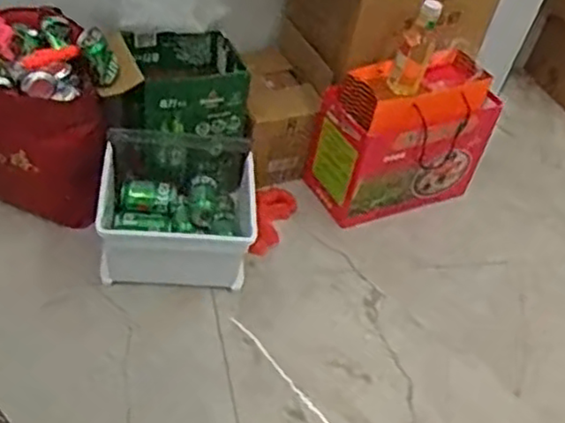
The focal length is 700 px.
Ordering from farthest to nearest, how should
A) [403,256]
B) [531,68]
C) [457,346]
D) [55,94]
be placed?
[531,68]
[403,256]
[457,346]
[55,94]

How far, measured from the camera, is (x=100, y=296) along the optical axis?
139.4 cm

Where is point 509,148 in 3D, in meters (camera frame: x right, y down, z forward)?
(0.644, -0.177, 2.068)

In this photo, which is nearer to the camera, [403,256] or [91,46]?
[91,46]

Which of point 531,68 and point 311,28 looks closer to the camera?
point 311,28

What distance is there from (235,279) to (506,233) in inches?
26.84

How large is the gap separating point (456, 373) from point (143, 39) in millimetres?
968

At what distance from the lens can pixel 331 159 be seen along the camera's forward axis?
1.661m

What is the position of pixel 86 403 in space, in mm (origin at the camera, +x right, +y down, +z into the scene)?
(-362, 354, 1251)

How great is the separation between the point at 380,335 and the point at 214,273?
0.370m

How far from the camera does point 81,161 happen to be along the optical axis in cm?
149.1

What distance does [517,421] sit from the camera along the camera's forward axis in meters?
1.388

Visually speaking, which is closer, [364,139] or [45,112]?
[45,112]

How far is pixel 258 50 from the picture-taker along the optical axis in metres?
1.788

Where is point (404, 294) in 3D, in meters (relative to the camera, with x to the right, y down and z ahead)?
(0.269, 0.186, 1.568)

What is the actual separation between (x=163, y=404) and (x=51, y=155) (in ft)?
1.898

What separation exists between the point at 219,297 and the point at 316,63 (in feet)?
1.980

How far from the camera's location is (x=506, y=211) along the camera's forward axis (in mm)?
1807

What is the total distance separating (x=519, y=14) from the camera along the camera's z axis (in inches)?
81.32

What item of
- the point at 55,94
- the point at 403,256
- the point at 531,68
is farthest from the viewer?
the point at 531,68

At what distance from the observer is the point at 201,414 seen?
1.286 metres

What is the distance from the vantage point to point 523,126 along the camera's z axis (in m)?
2.152

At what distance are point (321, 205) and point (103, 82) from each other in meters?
0.604
